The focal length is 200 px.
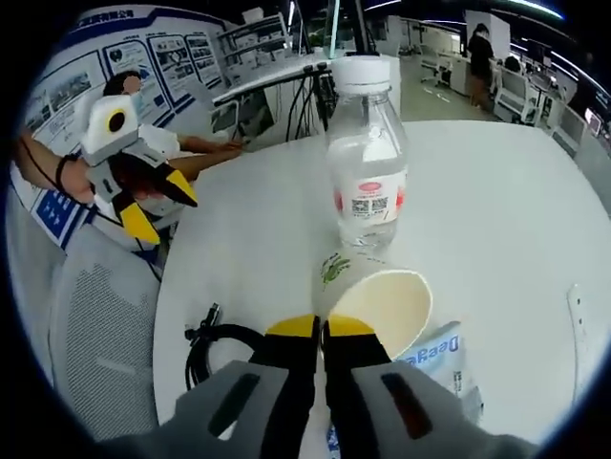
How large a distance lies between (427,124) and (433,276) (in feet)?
1.15

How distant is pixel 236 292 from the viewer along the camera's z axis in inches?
7.99

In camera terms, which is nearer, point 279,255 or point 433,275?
point 433,275

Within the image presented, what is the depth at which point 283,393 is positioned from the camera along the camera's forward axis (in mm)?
44

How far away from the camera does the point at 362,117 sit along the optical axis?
0.320ft

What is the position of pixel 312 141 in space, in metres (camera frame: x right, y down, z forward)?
(-0.004, -0.160, 0.368)

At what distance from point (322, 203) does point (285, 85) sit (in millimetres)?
1490

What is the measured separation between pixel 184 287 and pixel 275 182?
0.676 feet

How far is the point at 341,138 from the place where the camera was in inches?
4.29

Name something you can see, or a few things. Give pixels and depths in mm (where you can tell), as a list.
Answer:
- cup (377, 301)
- white flat strip (578, 306)
- bottle (368, 182): 116 mm

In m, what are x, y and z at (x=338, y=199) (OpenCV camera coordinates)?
(0.017, -0.018, 0.143)

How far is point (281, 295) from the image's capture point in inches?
7.61

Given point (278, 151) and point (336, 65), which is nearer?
point (336, 65)

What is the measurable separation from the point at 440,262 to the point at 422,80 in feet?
14.75

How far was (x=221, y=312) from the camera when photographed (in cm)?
18.9

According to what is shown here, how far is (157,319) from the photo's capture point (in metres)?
0.19

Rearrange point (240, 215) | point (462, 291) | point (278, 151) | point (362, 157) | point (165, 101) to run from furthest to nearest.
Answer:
point (165, 101) → point (278, 151) → point (240, 215) → point (462, 291) → point (362, 157)

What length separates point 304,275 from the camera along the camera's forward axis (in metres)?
0.20
